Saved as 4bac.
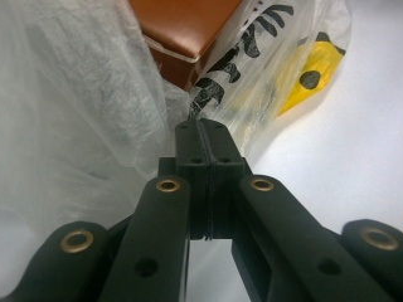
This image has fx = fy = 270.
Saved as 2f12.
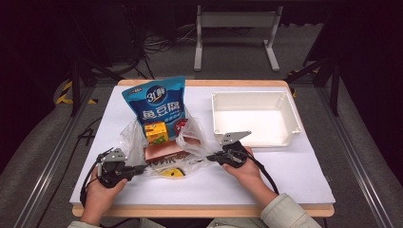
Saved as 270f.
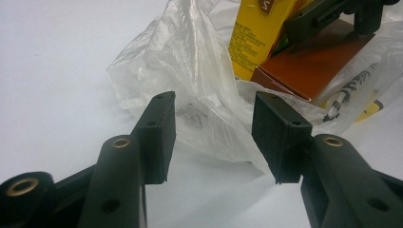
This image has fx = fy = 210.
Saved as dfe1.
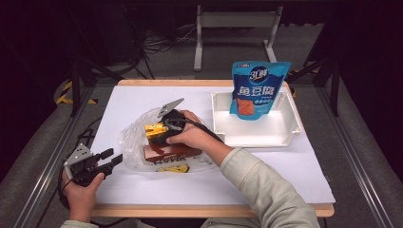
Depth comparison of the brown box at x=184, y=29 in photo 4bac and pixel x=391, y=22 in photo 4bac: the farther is pixel x=391, y=22 in photo 4bac.
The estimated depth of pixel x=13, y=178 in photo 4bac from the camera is 9.5 cm.
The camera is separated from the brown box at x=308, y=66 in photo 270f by 17.7 cm.
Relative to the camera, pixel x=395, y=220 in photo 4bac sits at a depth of 15.3 cm.
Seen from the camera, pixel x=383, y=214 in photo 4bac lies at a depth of 15.2 cm.
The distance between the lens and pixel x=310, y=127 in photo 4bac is 16.5 cm.
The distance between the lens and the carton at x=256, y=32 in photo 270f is 16.9 cm.
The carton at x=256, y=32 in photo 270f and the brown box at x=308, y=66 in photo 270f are 5.4 cm apart.
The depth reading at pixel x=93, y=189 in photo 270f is 5.3 cm.
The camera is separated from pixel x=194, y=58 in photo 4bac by 9.1 cm.
